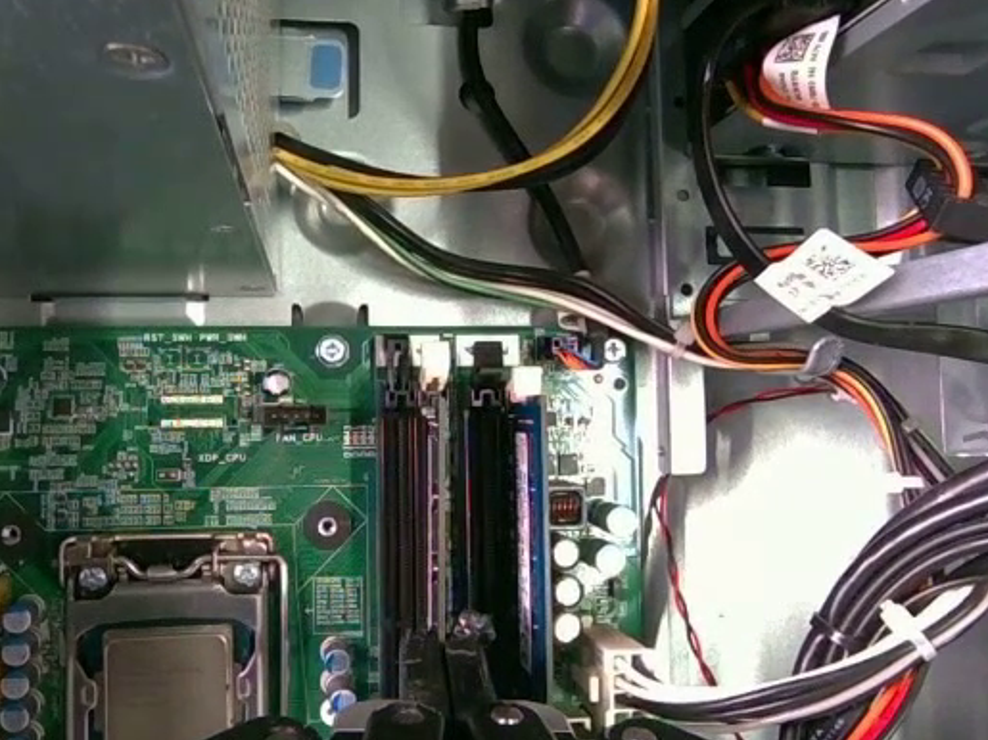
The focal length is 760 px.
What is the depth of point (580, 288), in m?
0.194
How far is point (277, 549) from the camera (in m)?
0.187
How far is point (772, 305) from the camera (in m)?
0.167
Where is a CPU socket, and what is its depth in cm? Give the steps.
Position in the image: (167, 683)
Edge pixels: (67, 667), (288, 660)
Size in the image = √((288 - 67)² + (667 - 660)²) = 221 px
Physical size ≈ 5.1 cm
Depth = focal length · physical size / size in the image = 760 · 5.1 / 221 = 17.5 cm
